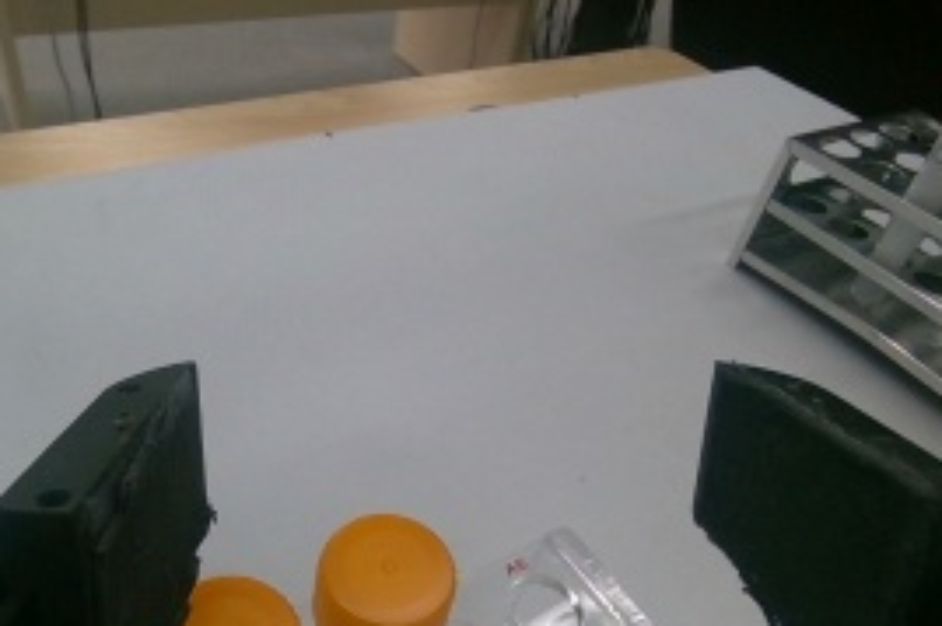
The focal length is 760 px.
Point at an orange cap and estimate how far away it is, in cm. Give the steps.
Pixel: (386, 571)
Endpoints: (316, 591), (453, 591)
Size in pixels = 453 - 316 = 137 px
Actual size ≈ 2.0 cm
Distance = focal length · actual size / size in pixels = 760 · 2.0 / 137 = 11.1 cm
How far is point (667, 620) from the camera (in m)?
0.25
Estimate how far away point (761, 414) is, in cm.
8.9
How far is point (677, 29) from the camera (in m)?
1.46
